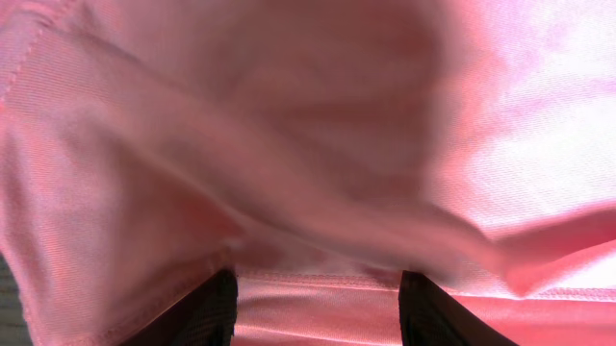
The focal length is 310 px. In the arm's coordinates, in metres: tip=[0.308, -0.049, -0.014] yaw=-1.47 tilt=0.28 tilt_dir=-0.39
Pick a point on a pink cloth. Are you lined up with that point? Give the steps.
Pink cloth: pixel (270, 137)
Where the gripper would land: (307, 282)
Offset right in the image: about -0.011 m
Offset up in the image: about 0.044 m
Image right, in the arm's axes = (cos(yaw), sin(yaw)) = (cos(-1.47), sin(-1.47)) = (0.101, -0.995)
Image up, in the arm's axes = (-sin(yaw), cos(yaw)) = (0.995, 0.101)
Move = offset right * image right + offset up * image up = -0.011 * (0.101, -0.995) + 0.044 * (0.995, 0.101) = (0.043, 0.015) m
Target = tip + move = (0.308, -0.049) + (0.043, 0.015) = (0.351, -0.034) m
Distance to move = sqrt(0.043^2 + 0.015^2) = 0.046 m
Lined up (within 0.02 m)? 0.046 >= 0.02, so no
